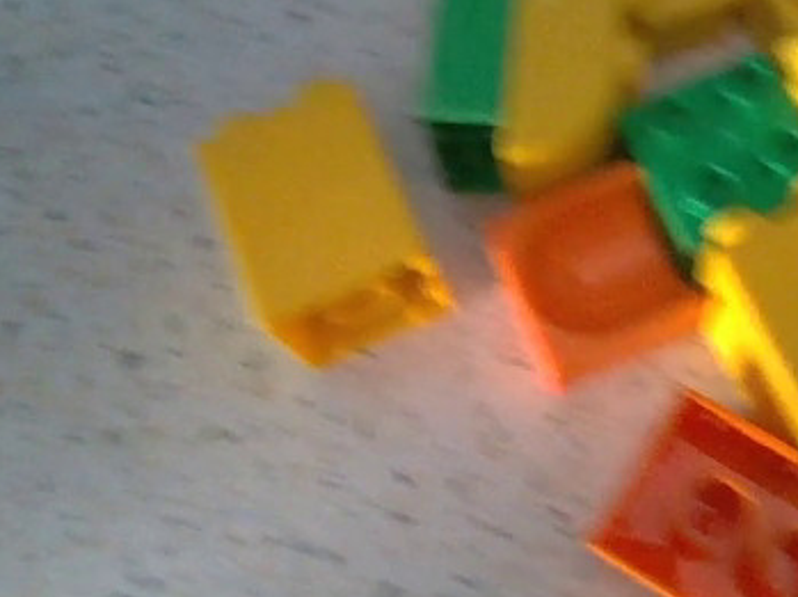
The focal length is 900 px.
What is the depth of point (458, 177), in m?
0.182
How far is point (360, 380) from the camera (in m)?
0.180
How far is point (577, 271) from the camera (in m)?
0.170
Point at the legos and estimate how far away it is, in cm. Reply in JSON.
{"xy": [760, 204], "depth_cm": 16.1}
